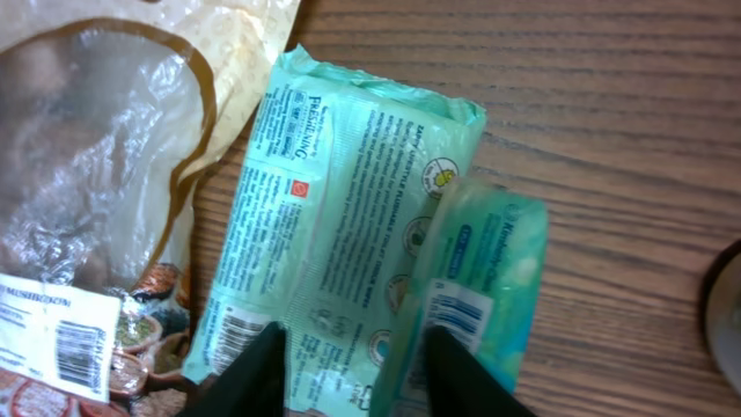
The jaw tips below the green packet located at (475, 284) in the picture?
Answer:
Yes.
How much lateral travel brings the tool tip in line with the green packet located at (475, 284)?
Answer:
I'd say 26 millimeters right.
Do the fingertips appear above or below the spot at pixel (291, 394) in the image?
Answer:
In the image, the fingertips are above the spot at pixel (291, 394).
